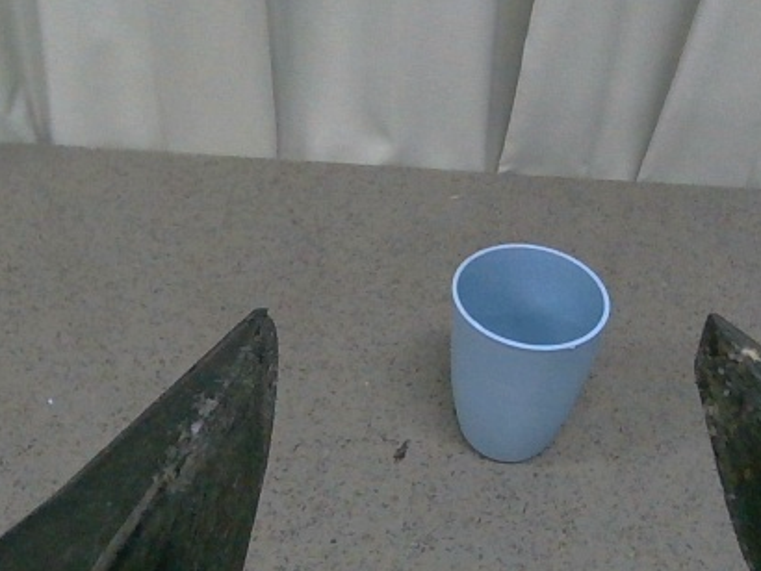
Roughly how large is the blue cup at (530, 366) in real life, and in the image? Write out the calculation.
True size ≈ 11.5 cm
Edge pixels: (530, 245), (530, 456)
Apparent size = 456 - 245 = 211 px
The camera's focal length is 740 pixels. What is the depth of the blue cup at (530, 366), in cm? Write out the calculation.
Distance = focal length · true size / apparent size = 740 · 11.5 / 211 = 40.3 cm
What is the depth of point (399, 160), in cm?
68.5
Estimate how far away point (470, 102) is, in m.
0.648
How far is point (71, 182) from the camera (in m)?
0.628
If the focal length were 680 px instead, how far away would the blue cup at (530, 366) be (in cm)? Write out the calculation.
Distance = focal length · true size / apparent size = 680 · 11.5 / 211 = 37.1 cm
